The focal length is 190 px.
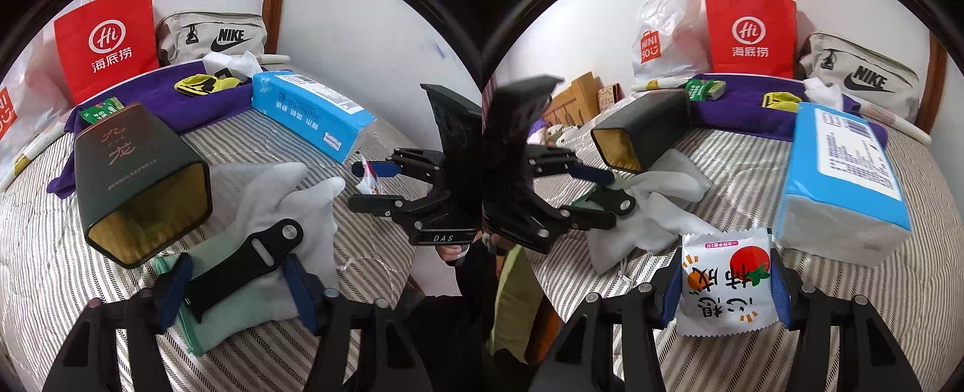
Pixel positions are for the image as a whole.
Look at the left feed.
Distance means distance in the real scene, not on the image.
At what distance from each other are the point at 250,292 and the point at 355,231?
0.11m

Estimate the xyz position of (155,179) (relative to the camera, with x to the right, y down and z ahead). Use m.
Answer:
(-0.041, -0.014, 0.083)

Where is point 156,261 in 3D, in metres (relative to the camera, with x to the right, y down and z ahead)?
(-0.056, 0.036, 0.116)

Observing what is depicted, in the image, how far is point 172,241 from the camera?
0.422ft

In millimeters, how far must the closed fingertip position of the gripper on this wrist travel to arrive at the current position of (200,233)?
33

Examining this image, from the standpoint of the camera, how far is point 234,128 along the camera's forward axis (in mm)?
214

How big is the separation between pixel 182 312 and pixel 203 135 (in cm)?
18.3

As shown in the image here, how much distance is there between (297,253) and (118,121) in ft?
0.56

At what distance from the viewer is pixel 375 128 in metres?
0.28

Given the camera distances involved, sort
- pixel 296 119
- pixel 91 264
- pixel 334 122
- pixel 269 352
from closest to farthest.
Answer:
pixel 269 352 < pixel 91 264 < pixel 334 122 < pixel 296 119

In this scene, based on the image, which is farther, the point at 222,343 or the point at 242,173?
the point at 242,173

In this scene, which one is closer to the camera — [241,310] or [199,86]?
[241,310]

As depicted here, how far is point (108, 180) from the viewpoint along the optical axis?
81 millimetres

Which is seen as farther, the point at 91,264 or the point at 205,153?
the point at 205,153

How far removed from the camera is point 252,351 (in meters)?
0.09

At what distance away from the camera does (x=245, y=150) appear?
192 mm

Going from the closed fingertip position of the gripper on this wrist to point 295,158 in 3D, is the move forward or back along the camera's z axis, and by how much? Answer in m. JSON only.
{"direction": "forward", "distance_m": 0.059}

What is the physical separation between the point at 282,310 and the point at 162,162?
0.12 m

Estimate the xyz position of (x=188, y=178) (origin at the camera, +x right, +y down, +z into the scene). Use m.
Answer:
(-0.027, -0.016, 0.096)

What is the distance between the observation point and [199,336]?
0.09 m

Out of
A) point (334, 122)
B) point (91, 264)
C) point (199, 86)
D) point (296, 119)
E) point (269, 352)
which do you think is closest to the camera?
point (269, 352)

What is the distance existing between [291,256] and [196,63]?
16.29 inches

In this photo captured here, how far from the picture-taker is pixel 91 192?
0.08m

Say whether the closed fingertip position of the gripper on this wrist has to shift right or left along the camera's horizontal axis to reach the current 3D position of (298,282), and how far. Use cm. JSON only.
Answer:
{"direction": "right", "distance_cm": 3.2}

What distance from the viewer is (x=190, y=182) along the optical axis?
101 mm

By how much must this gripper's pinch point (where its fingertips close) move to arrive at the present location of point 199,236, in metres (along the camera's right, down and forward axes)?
(-0.029, -0.014, 0.004)

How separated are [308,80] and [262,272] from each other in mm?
251
